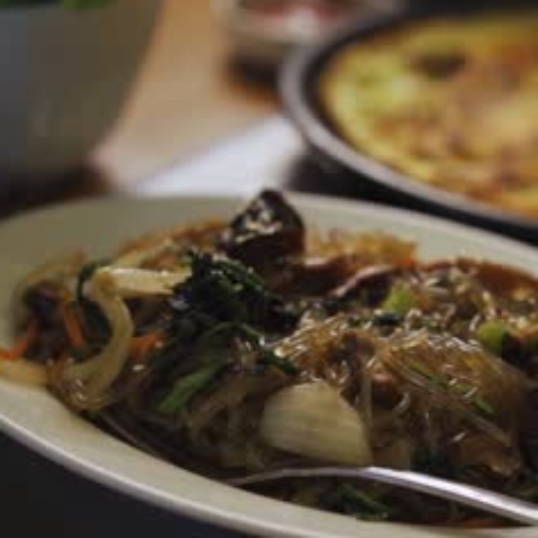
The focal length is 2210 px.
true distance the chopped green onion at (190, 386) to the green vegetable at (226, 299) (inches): 1.3
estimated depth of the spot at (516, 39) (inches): 44.8
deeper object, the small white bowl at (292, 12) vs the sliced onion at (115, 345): small white bowl
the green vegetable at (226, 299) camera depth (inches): 27.1
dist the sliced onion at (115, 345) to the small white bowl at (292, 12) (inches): 19.6
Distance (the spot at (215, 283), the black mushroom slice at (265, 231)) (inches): 1.8
